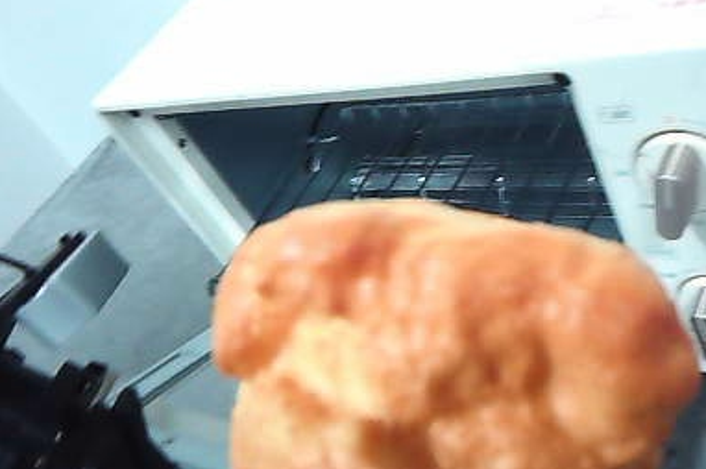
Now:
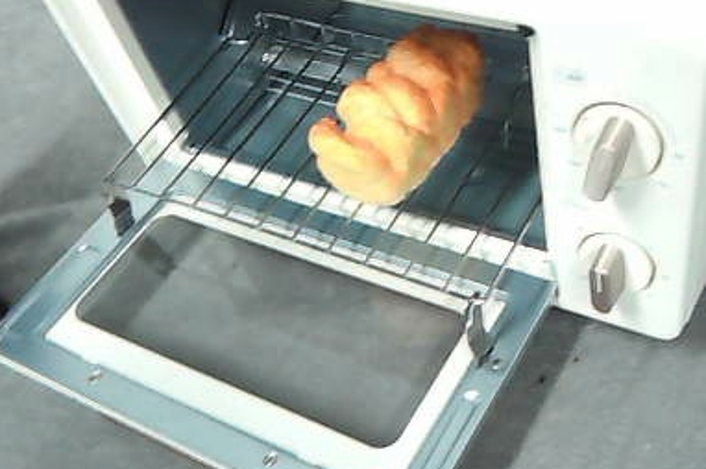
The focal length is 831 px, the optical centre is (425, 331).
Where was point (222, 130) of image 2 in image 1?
hidden
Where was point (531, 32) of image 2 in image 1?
[566, 79]
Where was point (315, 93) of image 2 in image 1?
hidden
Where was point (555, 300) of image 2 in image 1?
hidden
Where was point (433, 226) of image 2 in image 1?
hidden
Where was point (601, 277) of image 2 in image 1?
[705, 324]
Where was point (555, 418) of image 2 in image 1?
out of view
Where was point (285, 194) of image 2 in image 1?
hidden
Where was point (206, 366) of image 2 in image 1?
out of view
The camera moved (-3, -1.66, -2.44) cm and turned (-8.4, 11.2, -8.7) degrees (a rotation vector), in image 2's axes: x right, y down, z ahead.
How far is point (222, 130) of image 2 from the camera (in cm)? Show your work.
Match in image 1: hidden, so can't triangulate
Estimated depth ≈ 56.0 cm
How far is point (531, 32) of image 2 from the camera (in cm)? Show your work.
Match in image 1: (566, 79)
Lens distortion: small
Corrected for the turn = (566, 79) rotated by (8.4, -11.2, 8.7) degrees = (453, -42)
Shift in x = 453 - 531 = -78 px
Pixels from centre = 453 - 425 = 28 px
Depth = (focal length × move right - pixels from centre × move ahead) / shift = (831 × (-3) - 28 × (-2.44)) / (-78) = (-2493 - (-68.32)) / (-78) = -2424.68 / (-78) = 31.1 cm
